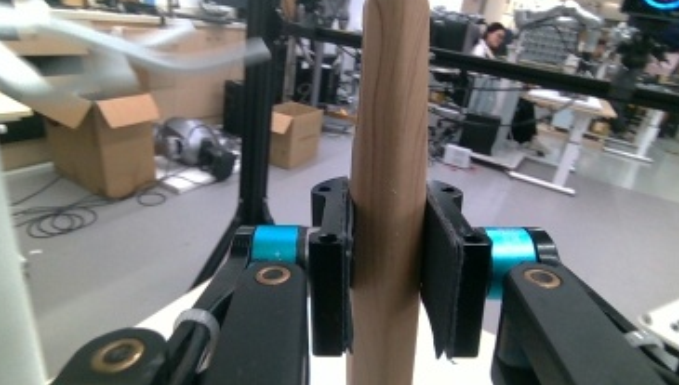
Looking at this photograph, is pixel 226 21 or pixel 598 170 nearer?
pixel 226 21

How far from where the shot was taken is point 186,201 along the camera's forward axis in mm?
2135

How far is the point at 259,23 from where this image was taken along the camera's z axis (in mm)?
1246

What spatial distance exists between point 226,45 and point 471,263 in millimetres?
3351

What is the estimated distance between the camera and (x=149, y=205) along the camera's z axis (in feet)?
6.76

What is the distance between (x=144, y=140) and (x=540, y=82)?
1893 mm

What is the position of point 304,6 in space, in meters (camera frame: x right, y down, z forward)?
(-0.106, -0.561, 1.216)

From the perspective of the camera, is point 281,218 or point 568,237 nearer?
point 281,218

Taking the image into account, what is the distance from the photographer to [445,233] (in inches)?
3.19

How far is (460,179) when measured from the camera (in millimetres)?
2997

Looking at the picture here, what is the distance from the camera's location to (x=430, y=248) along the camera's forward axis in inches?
3.55

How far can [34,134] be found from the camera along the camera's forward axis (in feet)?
7.32

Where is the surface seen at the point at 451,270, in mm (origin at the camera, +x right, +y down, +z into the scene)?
(21, 15, 77)

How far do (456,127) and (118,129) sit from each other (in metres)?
2.64

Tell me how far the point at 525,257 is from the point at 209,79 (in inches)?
126.43

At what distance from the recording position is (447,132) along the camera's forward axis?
360.6cm

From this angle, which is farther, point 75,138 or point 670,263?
point 670,263

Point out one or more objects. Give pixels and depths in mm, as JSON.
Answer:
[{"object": "handle", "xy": [387, 201], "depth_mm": 92}]
